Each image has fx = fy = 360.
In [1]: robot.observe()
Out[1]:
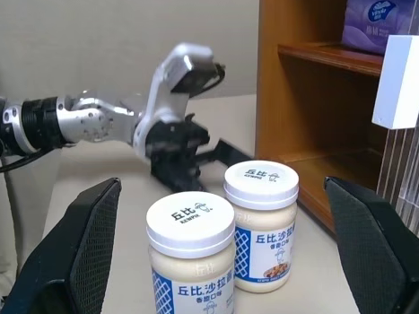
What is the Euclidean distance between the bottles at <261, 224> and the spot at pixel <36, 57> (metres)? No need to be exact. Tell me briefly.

Just about 0.83 m.

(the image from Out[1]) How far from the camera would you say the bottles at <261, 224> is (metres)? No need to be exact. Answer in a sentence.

That's 0.25 m.

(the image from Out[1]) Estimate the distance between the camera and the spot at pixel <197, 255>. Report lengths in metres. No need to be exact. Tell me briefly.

Close to 0.20 m.

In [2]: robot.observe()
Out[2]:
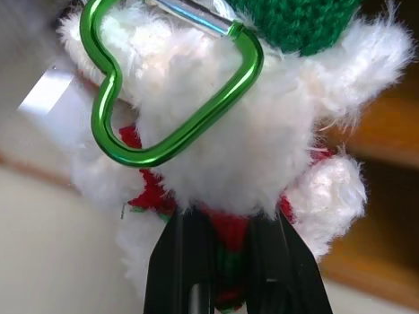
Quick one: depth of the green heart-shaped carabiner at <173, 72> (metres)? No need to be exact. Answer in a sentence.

The camera is 0.08 m from the green heart-shaped carabiner at <173, 72>.

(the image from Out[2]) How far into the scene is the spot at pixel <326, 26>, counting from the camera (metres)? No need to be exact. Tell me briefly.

Somewhere near 0.08 m.

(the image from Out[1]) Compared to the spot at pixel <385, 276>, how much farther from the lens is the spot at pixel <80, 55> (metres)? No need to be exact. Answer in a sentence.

That's about 0.80 m.

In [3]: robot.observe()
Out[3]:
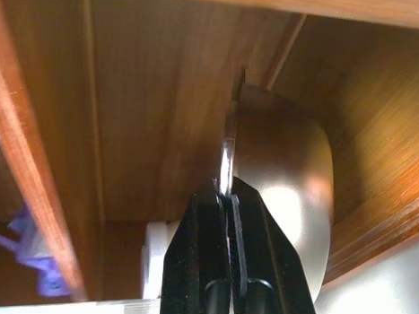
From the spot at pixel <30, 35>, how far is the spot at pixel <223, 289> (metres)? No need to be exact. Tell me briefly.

0.11 m

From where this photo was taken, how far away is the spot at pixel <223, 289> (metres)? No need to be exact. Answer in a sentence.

The spot at pixel <223, 289> sits about 0.07 m away.

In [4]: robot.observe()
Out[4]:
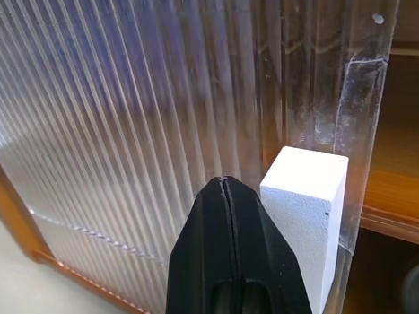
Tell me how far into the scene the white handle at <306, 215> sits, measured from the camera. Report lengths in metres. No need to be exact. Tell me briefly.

Somewhere near 0.10 m.

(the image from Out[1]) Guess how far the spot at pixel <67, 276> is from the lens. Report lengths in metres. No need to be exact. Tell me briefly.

0.07 m or so.

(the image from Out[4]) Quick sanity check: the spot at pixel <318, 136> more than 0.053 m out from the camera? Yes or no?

Yes.

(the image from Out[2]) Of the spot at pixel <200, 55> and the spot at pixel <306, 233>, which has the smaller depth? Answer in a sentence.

The nearer one is the spot at pixel <200, 55>.

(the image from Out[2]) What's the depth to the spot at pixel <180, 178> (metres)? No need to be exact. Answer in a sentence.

It's roughly 0.08 m from the lens.

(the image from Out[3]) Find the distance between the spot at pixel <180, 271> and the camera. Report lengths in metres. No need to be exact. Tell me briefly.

About 0.07 m from the camera.

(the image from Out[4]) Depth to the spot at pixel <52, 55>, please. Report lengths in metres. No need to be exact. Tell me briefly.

Approximately 0.18 m.

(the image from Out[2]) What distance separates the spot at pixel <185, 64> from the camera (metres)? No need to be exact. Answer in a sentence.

The camera is 0.08 m from the spot at pixel <185, 64>.

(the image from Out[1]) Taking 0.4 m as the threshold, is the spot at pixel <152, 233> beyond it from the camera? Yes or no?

No.

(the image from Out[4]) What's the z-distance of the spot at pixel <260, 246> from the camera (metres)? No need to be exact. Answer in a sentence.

The spot at pixel <260, 246> sits about 0.08 m away.

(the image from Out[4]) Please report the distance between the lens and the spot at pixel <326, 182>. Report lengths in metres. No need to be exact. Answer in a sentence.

It's 0.10 m away.

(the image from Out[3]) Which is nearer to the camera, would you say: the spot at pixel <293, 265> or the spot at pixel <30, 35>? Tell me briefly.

Closer: the spot at pixel <293, 265>

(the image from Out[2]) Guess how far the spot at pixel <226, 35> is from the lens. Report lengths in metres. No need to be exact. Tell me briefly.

Depth: 0.08 m.

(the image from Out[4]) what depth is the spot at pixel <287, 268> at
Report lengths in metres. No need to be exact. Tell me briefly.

Looks like 0.07 m.

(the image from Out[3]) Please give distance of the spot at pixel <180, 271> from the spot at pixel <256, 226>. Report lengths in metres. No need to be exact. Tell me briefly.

Roughly 0.02 m.

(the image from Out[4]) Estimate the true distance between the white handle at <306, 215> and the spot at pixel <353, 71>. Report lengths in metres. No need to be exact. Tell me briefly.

About 0.04 m.

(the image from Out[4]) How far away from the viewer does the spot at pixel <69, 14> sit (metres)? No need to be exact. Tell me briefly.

0.16 m, roughly.

